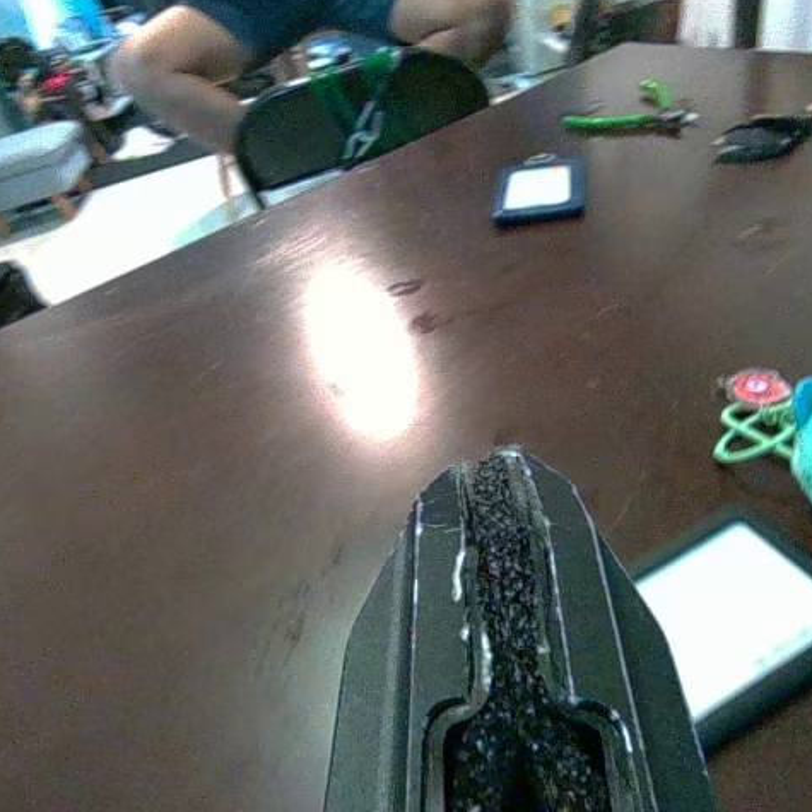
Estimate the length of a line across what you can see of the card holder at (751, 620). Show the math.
Real size ~ 5.8 cm
Edge pixels: (694, 533), (799, 693)
Size in the image = sqrt((799 - 694)**2 + (693 - 533)**2) = 191 px
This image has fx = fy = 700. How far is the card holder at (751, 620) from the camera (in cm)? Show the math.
Distance from the camera = focal length * real size / size in the image = 700 * 5.8 / 191 = 21.3 cm
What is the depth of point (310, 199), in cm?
69.9
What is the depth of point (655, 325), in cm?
36.0
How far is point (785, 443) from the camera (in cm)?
26.8
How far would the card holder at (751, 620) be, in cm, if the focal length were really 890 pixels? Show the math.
Distance from the camera = focal length * real size / size in the image = 890 * 5.8 / 191 = 27.0 cm
